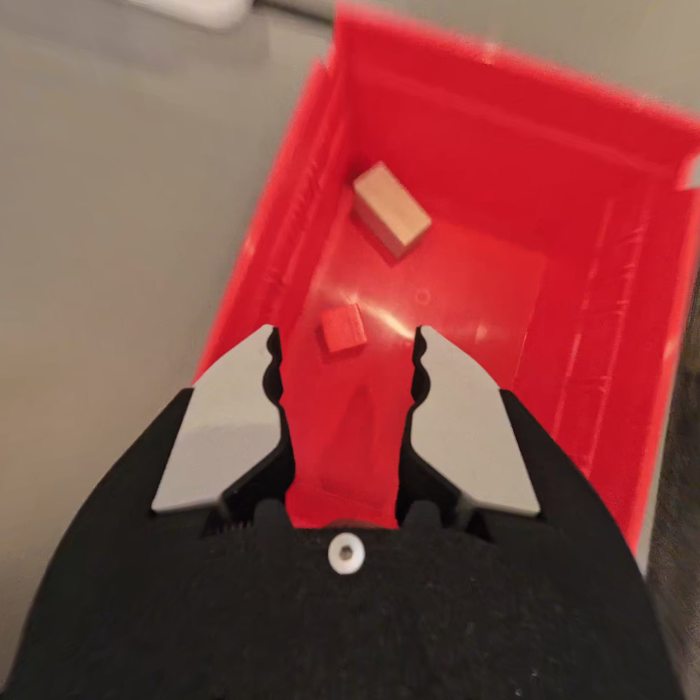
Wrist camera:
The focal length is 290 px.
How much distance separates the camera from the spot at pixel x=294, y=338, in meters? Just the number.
0.240
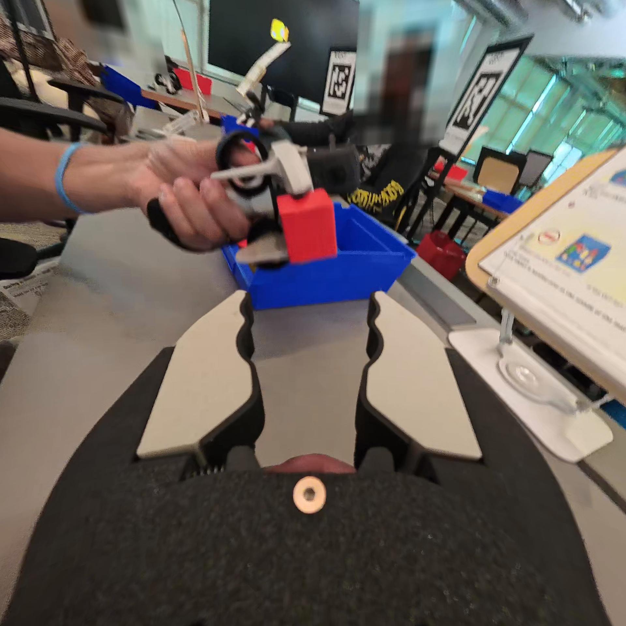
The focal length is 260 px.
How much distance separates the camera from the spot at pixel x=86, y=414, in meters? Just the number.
0.225
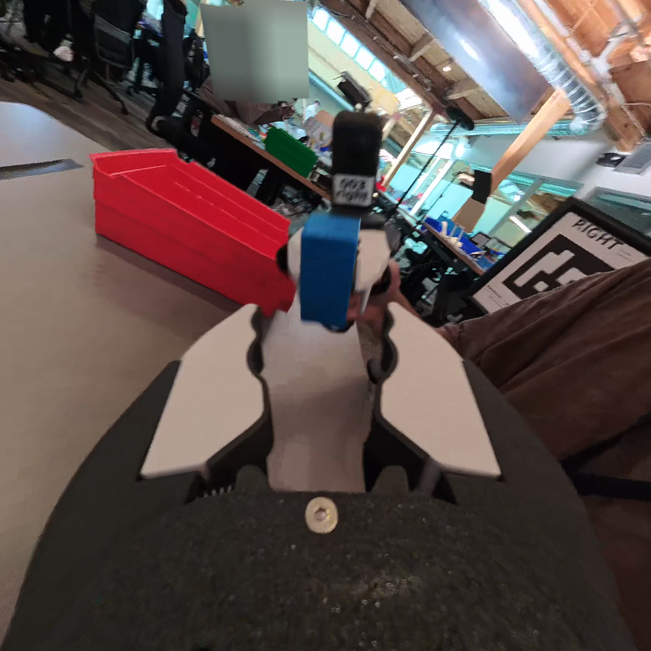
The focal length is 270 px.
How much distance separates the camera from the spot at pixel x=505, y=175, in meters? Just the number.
3.711
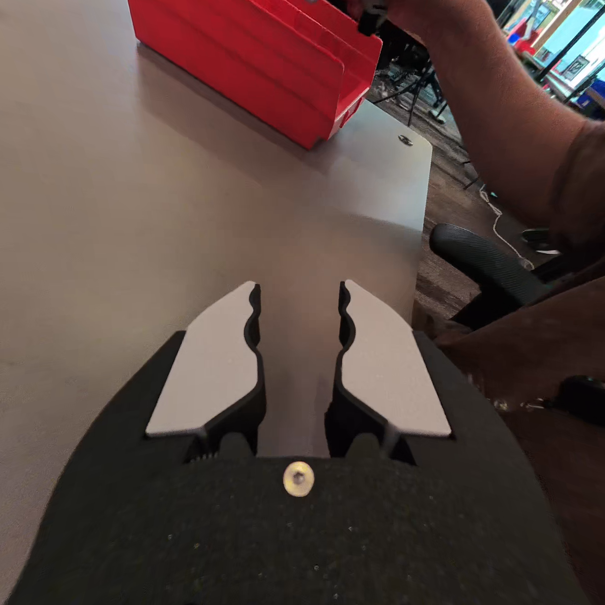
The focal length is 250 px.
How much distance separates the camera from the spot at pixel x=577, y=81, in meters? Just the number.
3.871
